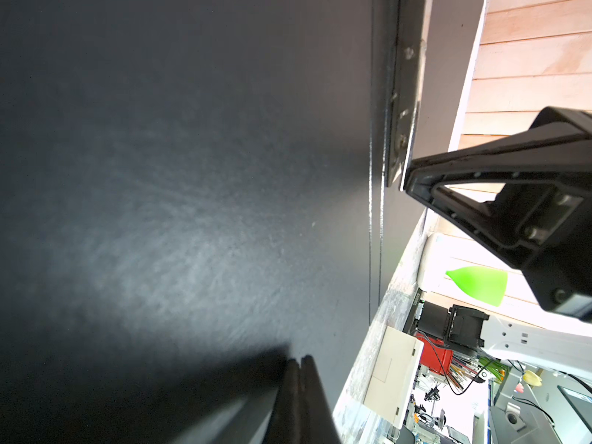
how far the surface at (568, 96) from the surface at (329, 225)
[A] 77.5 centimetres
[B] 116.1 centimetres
A
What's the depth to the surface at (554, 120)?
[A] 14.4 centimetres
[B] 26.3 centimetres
A
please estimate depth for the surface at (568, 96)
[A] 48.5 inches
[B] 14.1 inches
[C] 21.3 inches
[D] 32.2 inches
C
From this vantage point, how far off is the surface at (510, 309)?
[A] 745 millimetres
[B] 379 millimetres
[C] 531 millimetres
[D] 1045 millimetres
A
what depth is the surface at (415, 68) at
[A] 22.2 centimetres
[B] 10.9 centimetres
B
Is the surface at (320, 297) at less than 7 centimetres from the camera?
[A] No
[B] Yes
A
